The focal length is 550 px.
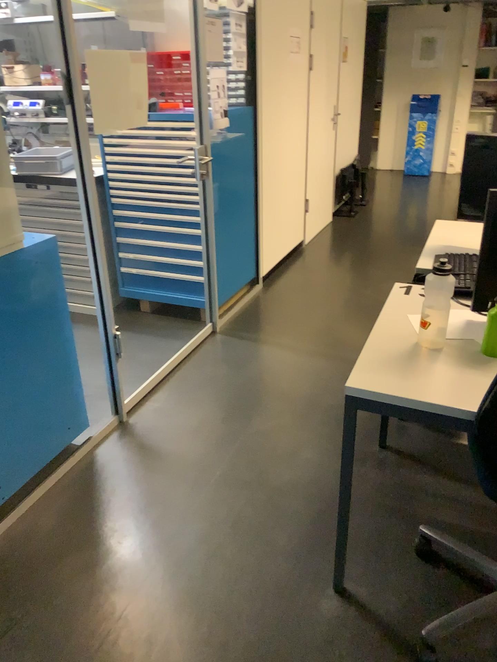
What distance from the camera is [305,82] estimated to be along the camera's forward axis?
451 centimetres

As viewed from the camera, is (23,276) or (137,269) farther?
(137,269)

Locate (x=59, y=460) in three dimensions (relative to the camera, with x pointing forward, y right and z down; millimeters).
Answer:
(2232, -763, 555)

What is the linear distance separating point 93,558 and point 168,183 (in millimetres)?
2150

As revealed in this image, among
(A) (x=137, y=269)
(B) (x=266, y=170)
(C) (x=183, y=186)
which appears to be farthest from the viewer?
(B) (x=266, y=170)

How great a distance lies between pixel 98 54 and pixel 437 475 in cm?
208

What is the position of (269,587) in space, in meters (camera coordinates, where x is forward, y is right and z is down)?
(1.70, 0.07, 0.81)

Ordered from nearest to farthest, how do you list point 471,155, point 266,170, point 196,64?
point 471,155 → point 196,64 → point 266,170

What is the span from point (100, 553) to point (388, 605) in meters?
0.93

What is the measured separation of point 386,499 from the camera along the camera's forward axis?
79.8 inches

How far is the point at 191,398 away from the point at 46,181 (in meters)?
1.74

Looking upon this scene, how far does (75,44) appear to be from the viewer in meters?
1.96

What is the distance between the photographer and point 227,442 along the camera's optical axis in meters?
2.39

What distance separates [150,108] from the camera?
362cm

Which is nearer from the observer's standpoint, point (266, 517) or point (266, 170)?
point (266, 517)

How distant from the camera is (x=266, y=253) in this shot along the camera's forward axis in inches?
165

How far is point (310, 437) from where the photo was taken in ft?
7.92

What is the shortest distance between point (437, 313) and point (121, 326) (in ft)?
7.30

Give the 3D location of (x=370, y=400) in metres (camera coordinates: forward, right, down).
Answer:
(1.38, 0.31, 0.19)

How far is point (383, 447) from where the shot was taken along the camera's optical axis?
2.30 meters

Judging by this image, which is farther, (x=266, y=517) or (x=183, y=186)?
(x=183, y=186)

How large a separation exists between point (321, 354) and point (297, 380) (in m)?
0.31

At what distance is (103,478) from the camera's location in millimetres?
2174
